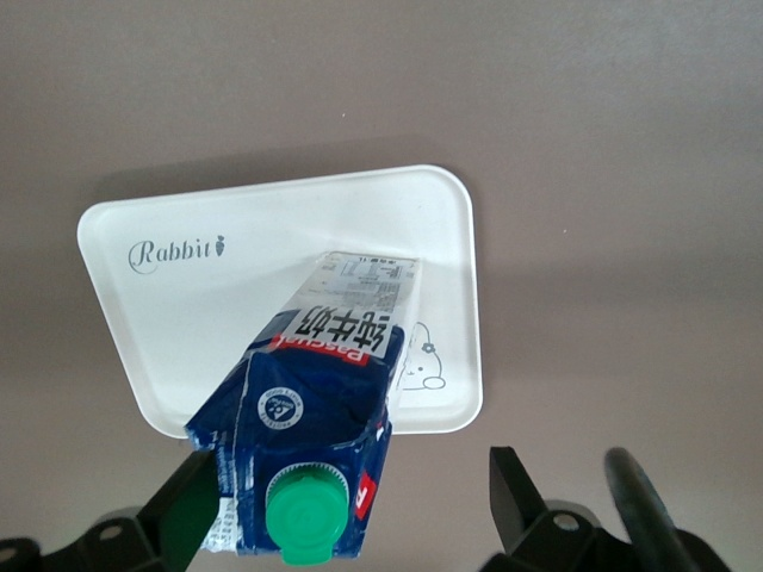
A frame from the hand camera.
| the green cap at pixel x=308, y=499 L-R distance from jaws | left: 1 cm |
